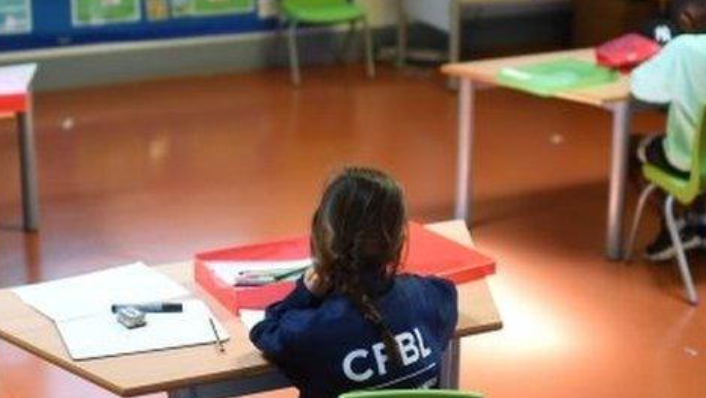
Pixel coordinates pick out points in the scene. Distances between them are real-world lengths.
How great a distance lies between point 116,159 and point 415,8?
214cm

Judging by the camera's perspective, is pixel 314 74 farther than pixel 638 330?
Yes

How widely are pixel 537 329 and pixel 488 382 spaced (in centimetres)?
44

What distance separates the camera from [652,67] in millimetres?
5244

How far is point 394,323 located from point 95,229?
3014mm

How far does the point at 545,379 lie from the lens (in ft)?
15.1

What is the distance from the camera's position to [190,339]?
3214mm

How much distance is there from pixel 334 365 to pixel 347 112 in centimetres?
448

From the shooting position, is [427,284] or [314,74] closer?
[427,284]

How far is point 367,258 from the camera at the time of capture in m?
2.96

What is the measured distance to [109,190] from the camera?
6.27m

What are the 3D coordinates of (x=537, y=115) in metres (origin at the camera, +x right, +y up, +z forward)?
(0.85, 0.39, 7.30)

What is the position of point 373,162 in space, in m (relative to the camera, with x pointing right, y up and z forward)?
(0.08, 0.16, 6.60)

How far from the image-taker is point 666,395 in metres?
4.53

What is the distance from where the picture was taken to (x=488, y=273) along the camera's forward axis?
3.54 m

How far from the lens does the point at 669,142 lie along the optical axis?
5.31 metres

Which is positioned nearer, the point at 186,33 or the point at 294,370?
the point at 294,370

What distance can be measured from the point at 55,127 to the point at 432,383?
4360mm

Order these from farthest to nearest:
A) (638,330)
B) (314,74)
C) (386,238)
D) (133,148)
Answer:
(314,74) → (133,148) → (638,330) → (386,238)

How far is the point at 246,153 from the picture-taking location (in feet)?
22.2

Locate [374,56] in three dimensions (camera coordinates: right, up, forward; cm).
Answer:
(12, 76, 837)

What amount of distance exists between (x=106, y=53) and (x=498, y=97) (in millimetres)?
1966

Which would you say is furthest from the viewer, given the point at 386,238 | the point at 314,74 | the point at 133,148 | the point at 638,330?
the point at 314,74
